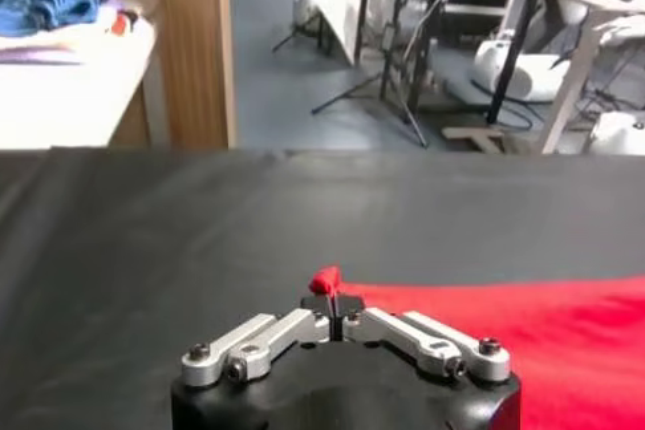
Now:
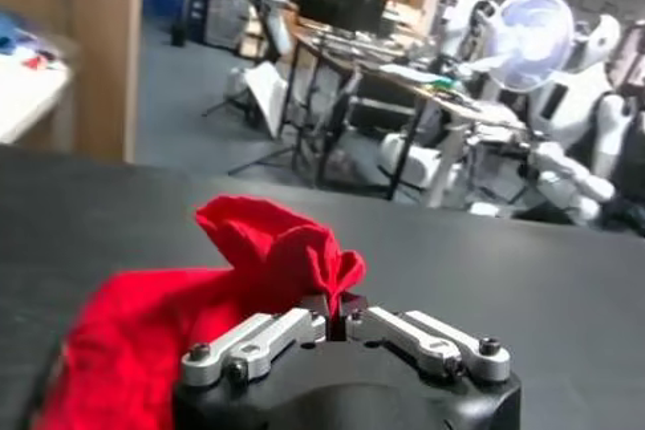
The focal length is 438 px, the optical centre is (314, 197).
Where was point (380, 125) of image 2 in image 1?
[465, 33]
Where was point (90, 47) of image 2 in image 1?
out of view
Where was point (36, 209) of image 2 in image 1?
[182, 244]
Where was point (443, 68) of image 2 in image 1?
out of view
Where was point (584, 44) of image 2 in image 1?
out of view
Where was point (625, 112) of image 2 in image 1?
out of view
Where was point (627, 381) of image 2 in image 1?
out of view
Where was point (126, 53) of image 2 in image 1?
out of view
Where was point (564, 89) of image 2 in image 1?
out of view
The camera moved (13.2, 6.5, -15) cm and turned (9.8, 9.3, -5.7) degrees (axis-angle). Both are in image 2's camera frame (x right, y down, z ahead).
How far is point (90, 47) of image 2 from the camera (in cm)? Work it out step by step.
In image 1: out of view, so can't triangulate
Depth ≈ 105.3 cm
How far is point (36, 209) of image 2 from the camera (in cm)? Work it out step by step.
In image 1: (182, 244)
Lens distortion: small
Without the rotation = (182, 244) rotated by (-9.8, -9.3, 5.7) degrees = (85, 309)
Disparity in y = 309 - 209 = 100 px
Pixels from centre = 309 - 197 = 112 px
Depth = (focal length · move down - pixels from centre · move ahead) / disparity = (438 · 6.5 - 112 · (-15)) / 100 = (2847 - (-1680)) / 100 = 4527 / 100 = 45.3 cm
